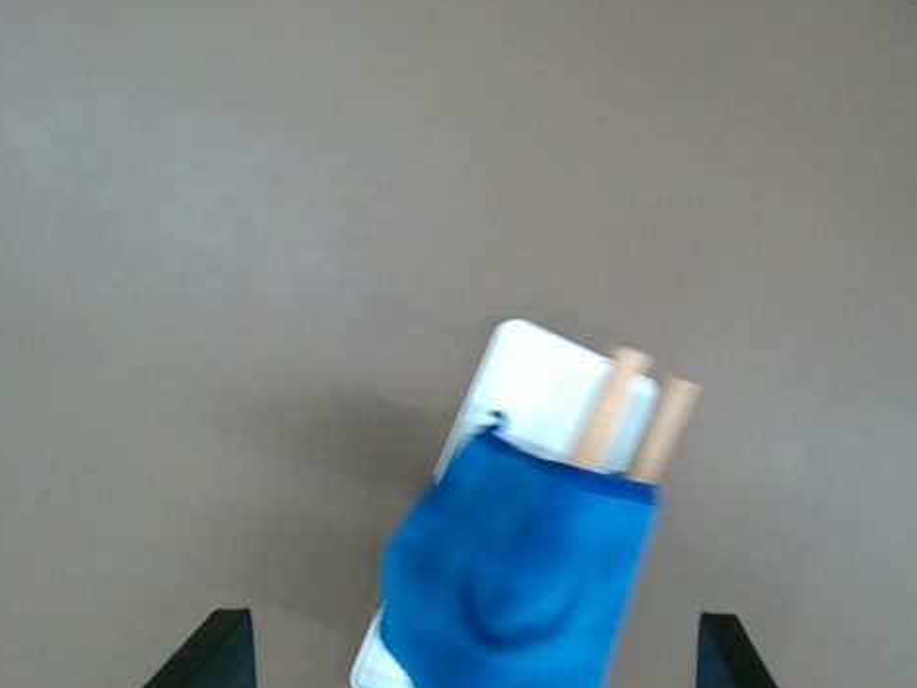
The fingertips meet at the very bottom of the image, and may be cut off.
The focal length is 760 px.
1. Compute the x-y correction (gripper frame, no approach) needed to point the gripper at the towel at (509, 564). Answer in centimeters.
right 0.4 centimeters / down 3.8 centimeters
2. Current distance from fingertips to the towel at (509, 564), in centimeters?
17.4 centimeters
